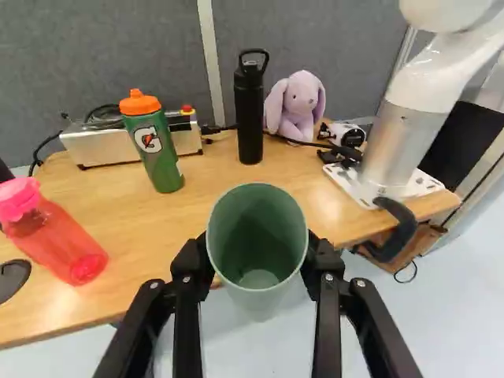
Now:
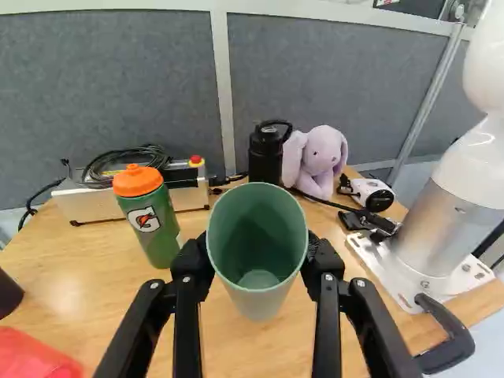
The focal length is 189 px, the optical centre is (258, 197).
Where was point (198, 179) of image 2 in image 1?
[191, 122]
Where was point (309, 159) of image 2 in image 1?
[289, 104]
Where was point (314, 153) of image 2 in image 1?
[294, 96]
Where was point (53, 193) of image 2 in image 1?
[61, 136]
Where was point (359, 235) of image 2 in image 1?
[333, 165]
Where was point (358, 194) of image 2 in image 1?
[334, 136]
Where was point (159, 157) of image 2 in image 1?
hidden
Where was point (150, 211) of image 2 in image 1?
[153, 131]
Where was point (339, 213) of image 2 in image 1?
[318, 151]
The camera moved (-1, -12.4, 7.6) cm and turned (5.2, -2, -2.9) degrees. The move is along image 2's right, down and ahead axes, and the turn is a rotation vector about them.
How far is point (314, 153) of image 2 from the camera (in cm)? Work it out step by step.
Same point in image 1: (294, 96)
Lens distortion: small
Corrected for the turn = (294, 96) rotated by (-5.2, 2, 2.9) degrees = (304, 118)
Disparity in y = 118 − 153 = -35 px
Pixels from centre = 118 − 197 = -79 px
Depth = (focal length × move down − pixels from centre × move ahead) / disparity = (189 × (-12.4) − (-79) × 7.6) / (-35) = (-2343.6 − (-600.4)) / (-35) = -1743.2 / (-35) = 49.8 cm
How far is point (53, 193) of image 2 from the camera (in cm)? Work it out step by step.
Same point in image 1: (61, 136)
Lens distortion: too large to triangulate
Depth ≈ 41.7 cm
